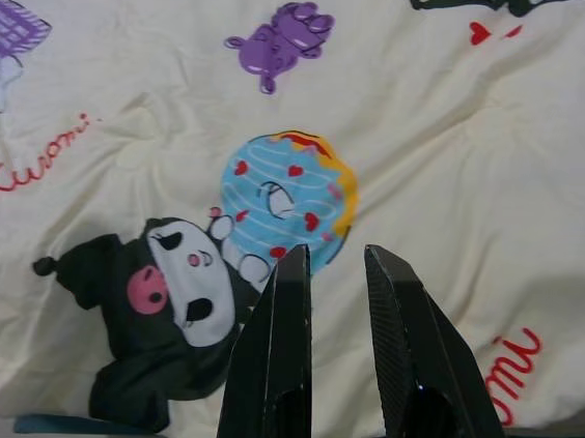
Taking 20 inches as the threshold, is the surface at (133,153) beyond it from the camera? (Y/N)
N
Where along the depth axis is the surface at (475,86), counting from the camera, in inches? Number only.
14.1
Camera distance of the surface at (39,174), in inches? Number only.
17.1
